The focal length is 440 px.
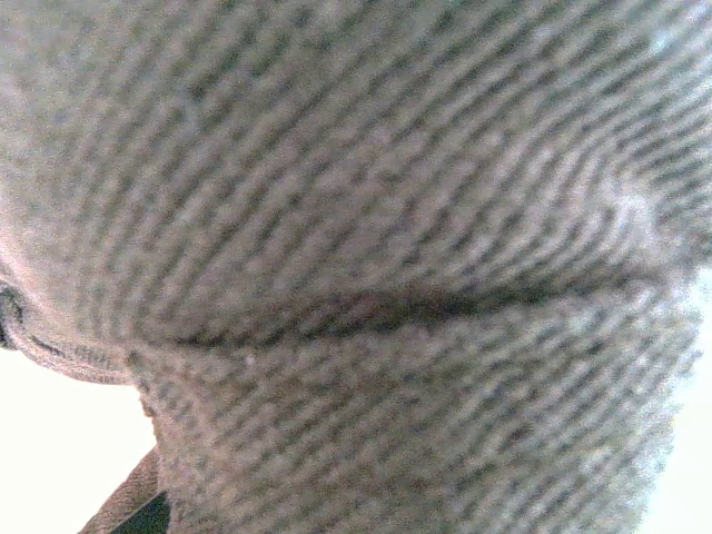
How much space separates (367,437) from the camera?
56 millimetres

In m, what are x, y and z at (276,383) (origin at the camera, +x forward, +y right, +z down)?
(0.056, -0.010, 0.014)

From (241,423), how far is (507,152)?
47mm

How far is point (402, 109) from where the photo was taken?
0.046 meters

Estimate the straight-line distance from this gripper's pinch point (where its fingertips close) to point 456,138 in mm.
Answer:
68

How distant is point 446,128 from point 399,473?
4.2 cm

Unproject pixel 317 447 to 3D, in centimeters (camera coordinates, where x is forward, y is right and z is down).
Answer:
(5.7, -0.5, 2.3)

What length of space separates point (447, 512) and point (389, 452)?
0.010 m

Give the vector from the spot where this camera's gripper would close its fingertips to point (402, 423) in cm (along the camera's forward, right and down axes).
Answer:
(-4.0, 0.4, -1.4)

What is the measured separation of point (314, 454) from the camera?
0.057 metres

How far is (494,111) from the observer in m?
0.046

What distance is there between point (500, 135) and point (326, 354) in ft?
0.106

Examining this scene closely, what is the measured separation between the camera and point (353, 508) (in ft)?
0.184

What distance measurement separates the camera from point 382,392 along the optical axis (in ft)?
0.181

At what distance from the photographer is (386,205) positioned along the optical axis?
4.9 cm

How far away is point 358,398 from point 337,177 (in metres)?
0.028

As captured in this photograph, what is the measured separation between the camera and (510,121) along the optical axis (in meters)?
0.047

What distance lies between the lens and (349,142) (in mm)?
47

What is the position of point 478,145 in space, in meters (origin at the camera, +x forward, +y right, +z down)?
(0.047, 0.013, -0.014)
